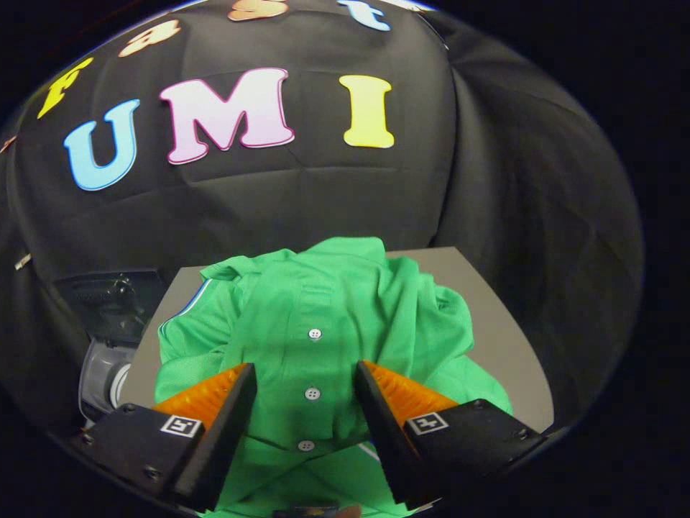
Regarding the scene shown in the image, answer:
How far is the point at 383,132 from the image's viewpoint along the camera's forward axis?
2.011 ft

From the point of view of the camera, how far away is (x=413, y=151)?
656 mm

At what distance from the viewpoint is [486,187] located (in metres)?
0.608

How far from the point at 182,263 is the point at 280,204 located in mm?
403

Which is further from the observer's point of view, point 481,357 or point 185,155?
point 185,155

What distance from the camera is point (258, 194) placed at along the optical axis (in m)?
0.628

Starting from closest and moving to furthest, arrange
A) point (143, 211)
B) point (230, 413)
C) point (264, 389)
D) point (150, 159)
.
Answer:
point (230, 413) → point (264, 389) → point (150, 159) → point (143, 211)

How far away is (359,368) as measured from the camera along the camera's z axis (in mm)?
128

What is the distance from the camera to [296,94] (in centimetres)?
48.9

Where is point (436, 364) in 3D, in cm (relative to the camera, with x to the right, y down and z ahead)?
(6.3, 7.7, 13.2)

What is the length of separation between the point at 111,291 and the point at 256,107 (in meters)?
0.613

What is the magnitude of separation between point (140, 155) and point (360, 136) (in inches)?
25.65

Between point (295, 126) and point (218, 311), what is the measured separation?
1.997ft

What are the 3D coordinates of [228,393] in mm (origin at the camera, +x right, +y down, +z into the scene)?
(-53, 74, 84)

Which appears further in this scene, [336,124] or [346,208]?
[346,208]

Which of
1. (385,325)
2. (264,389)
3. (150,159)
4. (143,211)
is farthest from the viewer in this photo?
(143,211)

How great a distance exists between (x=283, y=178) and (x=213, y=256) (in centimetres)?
36.4

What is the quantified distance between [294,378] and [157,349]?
5.97 inches

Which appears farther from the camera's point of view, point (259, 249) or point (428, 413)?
point (259, 249)

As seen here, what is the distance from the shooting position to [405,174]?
705 mm

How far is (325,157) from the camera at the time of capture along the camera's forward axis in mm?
630

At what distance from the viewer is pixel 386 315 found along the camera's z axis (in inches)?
6.61

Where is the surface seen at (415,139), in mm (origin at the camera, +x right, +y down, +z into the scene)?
(239, -427, 632)
